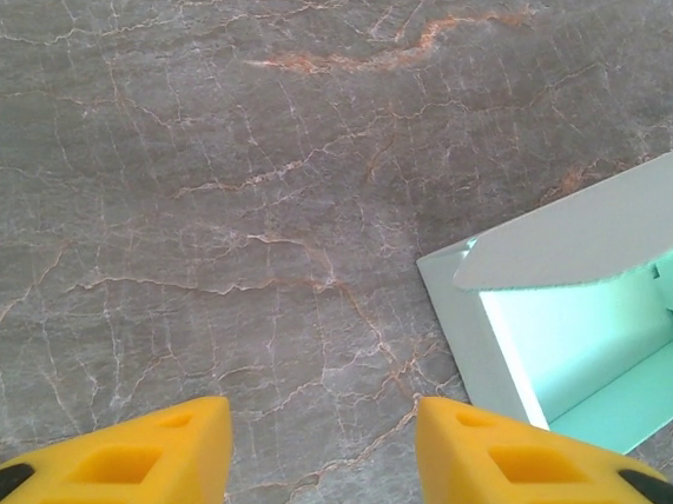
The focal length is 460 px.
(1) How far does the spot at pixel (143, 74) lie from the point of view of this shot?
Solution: Approximately 0.186 metres.
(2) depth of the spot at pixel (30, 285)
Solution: It's about 0.160 metres away.
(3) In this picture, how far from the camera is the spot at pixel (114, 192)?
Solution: The depth is 0.175 metres.
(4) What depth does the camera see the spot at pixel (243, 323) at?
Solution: It's roughly 0.186 metres from the lens.
